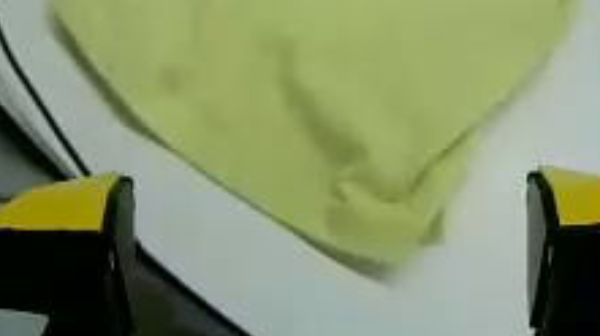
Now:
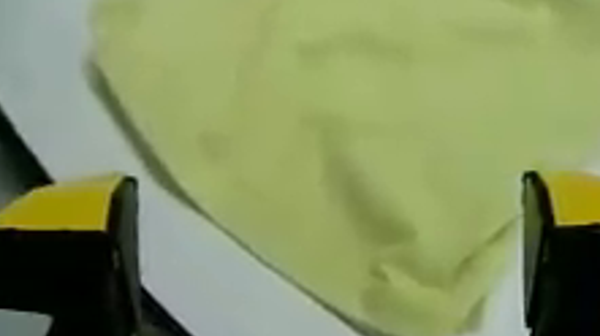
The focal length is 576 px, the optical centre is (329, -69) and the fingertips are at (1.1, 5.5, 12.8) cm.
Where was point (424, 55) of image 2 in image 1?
out of view
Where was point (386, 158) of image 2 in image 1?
[339, 77]
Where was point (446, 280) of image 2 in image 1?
[404, 194]
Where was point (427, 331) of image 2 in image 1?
[390, 247]
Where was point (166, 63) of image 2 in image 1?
[123, 2]
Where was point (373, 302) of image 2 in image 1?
[336, 222]
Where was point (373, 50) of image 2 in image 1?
out of view
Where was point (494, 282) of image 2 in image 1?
[451, 194]
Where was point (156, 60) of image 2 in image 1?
[112, 0]
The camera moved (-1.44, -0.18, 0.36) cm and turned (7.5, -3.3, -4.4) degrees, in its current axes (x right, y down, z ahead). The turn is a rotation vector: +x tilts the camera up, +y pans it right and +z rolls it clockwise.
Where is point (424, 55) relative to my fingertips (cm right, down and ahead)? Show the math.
Match in image 1: out of view, so can't triangulate
Depth ≈ 32.2 cm
Right of the camera ≈ 5.5 cm
Down from the camera ≈ 7.2 cm
From the fingertips = (right, down, depth) - fingertips = (5.5, 7.2, 32.2) - (1.1, 5.5, 12.8) = (4.4, 1.7, 19.4) cm
Between the fingers? no
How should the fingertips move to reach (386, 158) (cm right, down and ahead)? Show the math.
Match in image 1: (339, 77)
Lens distortion: too large to triangulate
Depth ≈ 26.6 cm
Right of the camera ≈ 2.8 cm
Down from the camera ≈ 11.2 cm
From the fingertips = (right, down, depth) - fingertips = (2.8, 11.2, 26.6) - (1.1, 5.5, 12.8) = (1.7, 5.7, 13.8) cm
Between the fingers? no
